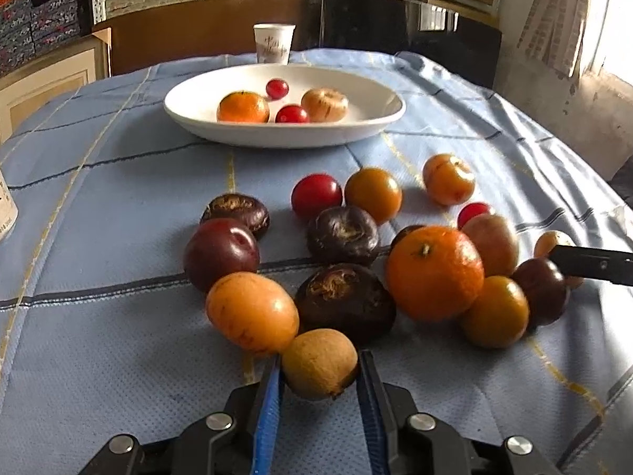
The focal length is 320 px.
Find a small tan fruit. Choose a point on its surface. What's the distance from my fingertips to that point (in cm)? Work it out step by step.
Where the fingertips would meet: at (318, 366), depth ≈ 13.1 cm
Small tan fruit: at (319, 363), depth ≈ 11.1 cm
Forward = object depth - fingertip depth = 11.1 - 13.1 = -2.0 cm
Right of the fingertips ≈ 0.0 cm
Down from the fingertips ≈ -0.6 cm
Total distance = √(forward² + right² + down²) = √((-2.0)² + 0.0² + (-0.6)²) = 2.1 cm
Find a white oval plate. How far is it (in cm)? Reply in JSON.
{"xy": [228, 132], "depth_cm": 22.8}
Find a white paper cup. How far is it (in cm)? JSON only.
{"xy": [275, 43], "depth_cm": 44.0}
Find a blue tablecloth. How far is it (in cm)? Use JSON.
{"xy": [77, 335], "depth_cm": 14.0}
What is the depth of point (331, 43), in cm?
106.4
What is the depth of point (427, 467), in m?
0.061
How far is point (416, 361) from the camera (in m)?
0.148
